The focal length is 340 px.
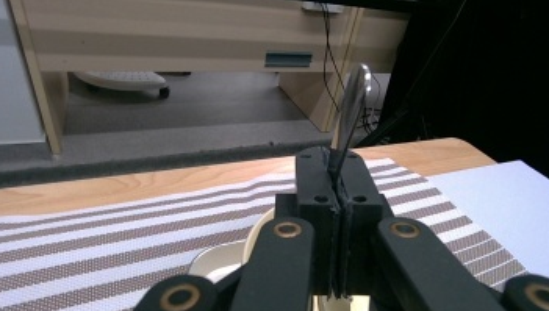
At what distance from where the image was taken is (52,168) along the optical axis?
121.6cm

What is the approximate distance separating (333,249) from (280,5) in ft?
4.264

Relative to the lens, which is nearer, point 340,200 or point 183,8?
point 340,200

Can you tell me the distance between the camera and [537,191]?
41.0 cm

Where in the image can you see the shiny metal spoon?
[352,105]

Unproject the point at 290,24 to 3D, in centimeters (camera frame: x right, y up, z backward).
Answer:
(6.2, 50.8, -130.8)

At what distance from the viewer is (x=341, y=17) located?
1.363 m

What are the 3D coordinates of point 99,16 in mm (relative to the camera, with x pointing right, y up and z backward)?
(-544, 434, -1080)

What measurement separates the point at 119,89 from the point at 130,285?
5.285ft

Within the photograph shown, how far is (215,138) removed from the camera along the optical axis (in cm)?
153.6

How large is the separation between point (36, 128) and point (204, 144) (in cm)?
58.6

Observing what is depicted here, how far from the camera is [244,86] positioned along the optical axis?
2.037 meters

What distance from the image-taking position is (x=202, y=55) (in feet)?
4.180

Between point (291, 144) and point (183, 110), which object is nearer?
point (291, 144)

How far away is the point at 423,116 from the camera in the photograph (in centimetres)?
143.2

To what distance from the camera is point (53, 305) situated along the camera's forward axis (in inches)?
8.53

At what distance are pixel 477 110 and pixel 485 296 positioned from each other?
1397mm

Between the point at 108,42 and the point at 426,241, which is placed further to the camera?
the point at 108,42
